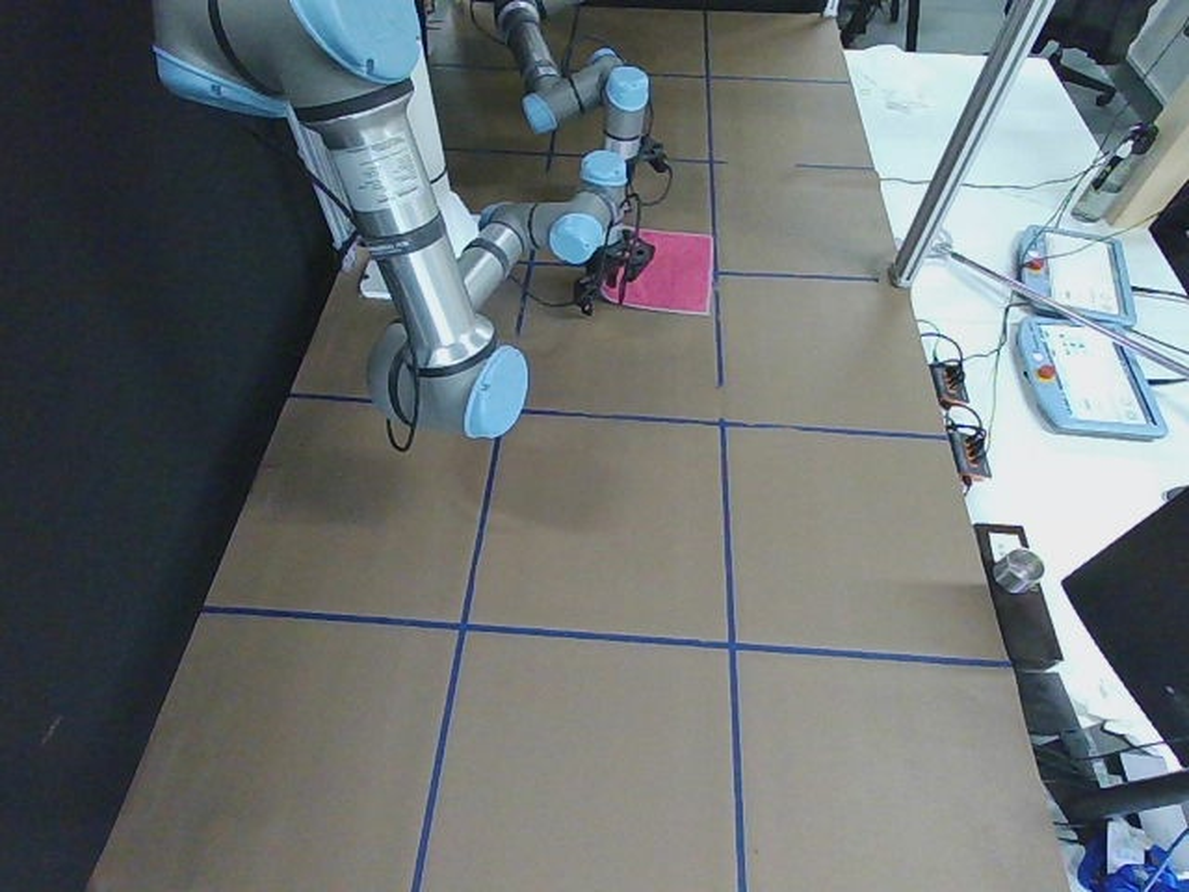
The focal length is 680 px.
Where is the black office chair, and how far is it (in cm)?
(1104, 30), 296.4 cm
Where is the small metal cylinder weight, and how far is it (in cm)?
(1022, 569), 108.9 cm
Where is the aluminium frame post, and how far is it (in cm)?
(1020, 28), 102.0 cm
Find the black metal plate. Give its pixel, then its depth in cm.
(1026, 621), 106.3 cm
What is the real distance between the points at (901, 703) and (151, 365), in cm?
118.0
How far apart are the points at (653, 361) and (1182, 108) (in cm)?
132.8
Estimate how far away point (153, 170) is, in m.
0.94
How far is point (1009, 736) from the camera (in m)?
0.93
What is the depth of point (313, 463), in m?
1.19
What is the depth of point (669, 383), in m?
1.29
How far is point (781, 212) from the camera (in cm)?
157.8
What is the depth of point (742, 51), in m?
2.01
